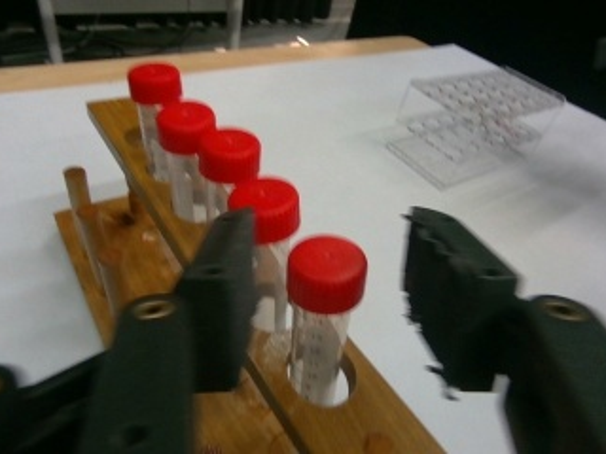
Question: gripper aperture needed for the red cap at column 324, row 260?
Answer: 0.7 in

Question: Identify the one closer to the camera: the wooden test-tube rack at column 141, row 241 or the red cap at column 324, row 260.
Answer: the red cap

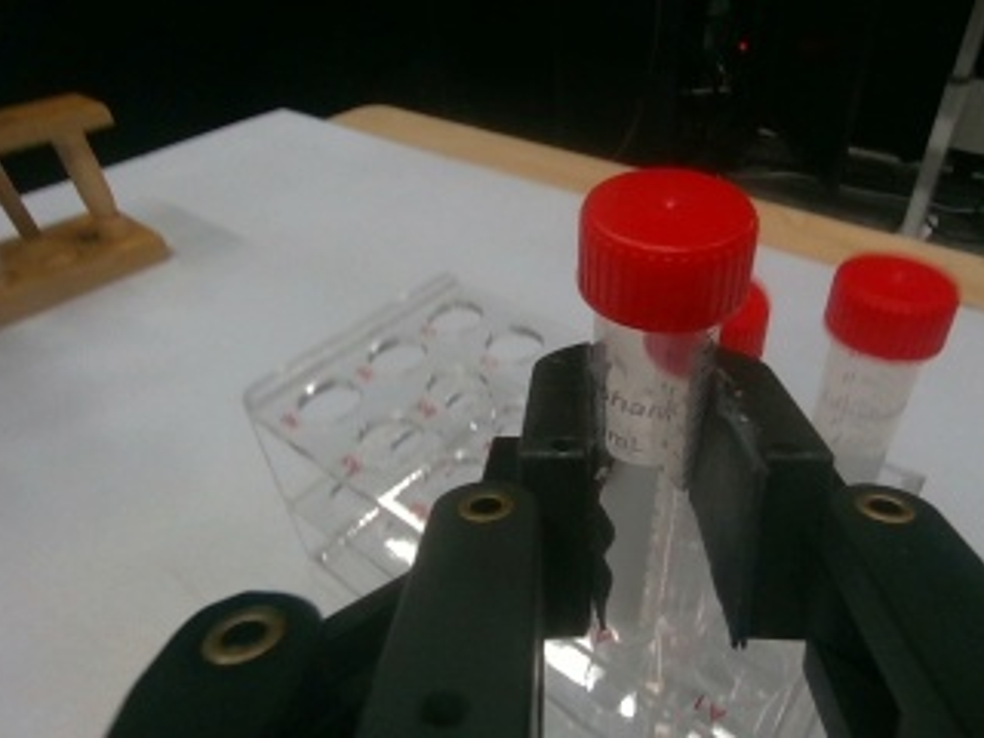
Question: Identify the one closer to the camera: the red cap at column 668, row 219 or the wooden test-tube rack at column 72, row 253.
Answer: the red cap

